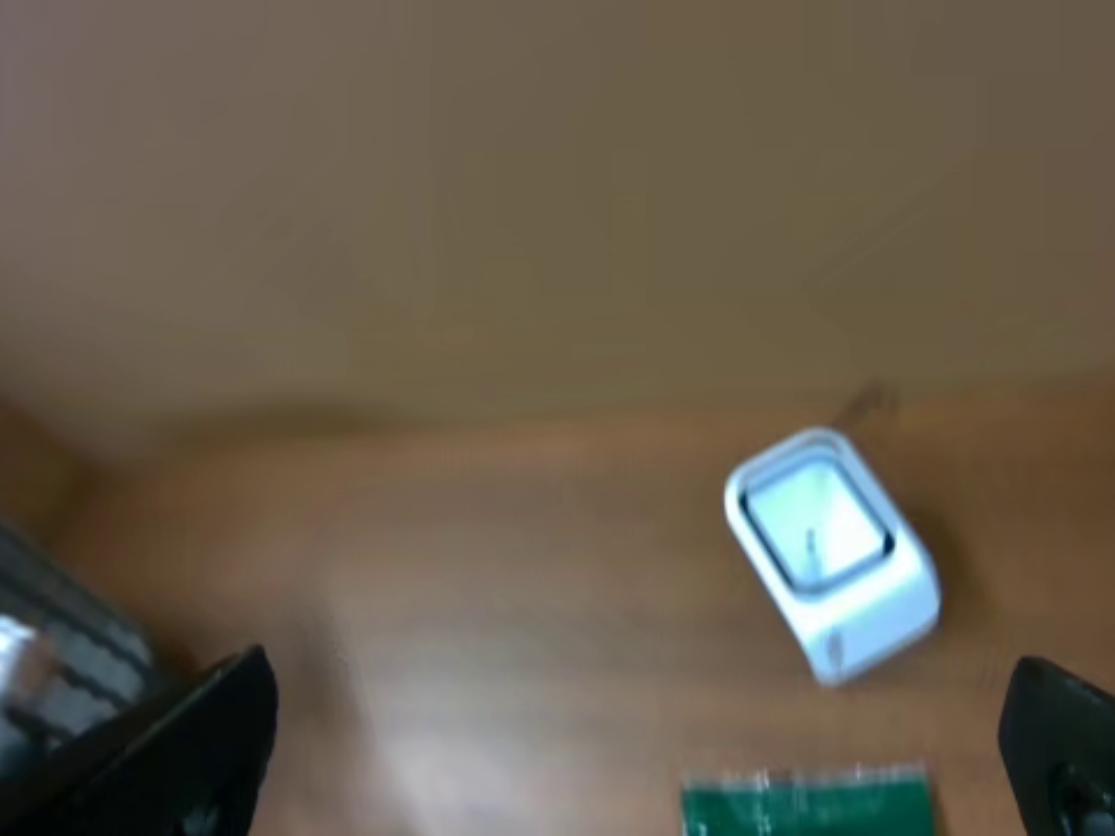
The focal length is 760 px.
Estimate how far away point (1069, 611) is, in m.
0.45
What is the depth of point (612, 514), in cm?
60.5
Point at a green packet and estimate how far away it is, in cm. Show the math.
Position in the image: (865, 802)
Opposite edges: (681, 801), (930, 801)
Apparent size = 930 - 681 = 249 px
Real size ≈ 14.0 cm
Distance = focal length * real size / apparent size = 760 * 14.0 / 249 = 42.7 cm
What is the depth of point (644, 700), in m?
0.50
